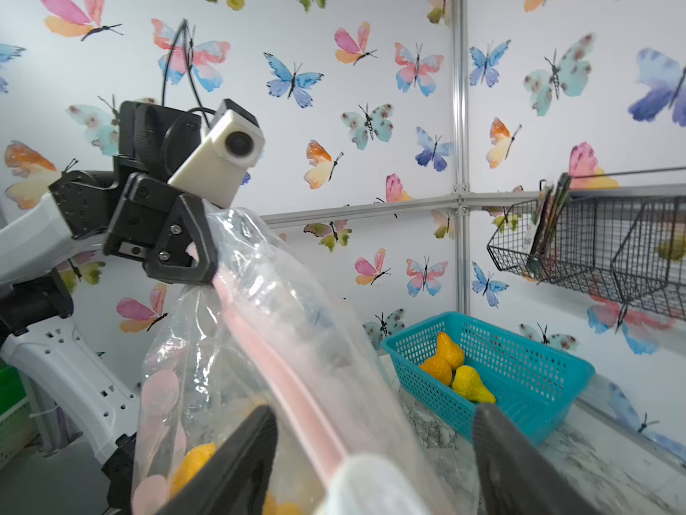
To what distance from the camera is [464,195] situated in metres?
0.81

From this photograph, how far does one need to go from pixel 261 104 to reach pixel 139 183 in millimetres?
570

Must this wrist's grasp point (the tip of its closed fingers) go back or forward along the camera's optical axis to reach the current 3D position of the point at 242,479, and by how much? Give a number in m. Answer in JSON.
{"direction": "back", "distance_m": 0.019}

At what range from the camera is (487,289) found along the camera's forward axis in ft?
2.64

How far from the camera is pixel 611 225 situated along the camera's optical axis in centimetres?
45.4

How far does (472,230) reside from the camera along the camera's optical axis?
2.713ft

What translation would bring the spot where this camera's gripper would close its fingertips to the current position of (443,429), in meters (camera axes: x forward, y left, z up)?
(0.442, -0.185, -0.256)

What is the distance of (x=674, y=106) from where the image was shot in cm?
37.9

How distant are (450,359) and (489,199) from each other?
39.1 centimetres

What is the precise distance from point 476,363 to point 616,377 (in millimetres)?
267

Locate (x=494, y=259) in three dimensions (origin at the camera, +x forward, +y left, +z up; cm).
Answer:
(55.9, -30.9, -0.4)

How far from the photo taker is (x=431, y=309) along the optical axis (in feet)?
2.94

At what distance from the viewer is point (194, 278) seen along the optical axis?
0.19m

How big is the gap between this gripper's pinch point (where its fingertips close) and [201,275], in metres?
0.14

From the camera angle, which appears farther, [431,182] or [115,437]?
[431,182]

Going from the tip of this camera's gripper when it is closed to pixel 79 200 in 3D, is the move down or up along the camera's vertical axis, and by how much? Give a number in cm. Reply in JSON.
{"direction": "up", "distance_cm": 10.2}

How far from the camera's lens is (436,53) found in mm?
765

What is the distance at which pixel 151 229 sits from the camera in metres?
0.23

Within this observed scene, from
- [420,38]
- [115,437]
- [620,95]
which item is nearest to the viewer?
[115,437]

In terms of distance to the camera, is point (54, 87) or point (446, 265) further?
point (446, 265)

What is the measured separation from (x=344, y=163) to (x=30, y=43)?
62.3 centimetres

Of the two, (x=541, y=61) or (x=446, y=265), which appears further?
(x=446, y=265)

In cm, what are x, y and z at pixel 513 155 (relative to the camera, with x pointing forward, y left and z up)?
(65.7, -41.1, 22.8)

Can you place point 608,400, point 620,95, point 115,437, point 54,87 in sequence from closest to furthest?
point 115,437, point 620,95, point 608,400, point 54,87

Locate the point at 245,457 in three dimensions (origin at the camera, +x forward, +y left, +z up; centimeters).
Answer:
(7.6, 2.5, -4.8)

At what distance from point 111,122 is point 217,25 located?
292mm

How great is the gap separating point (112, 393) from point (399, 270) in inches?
26.03
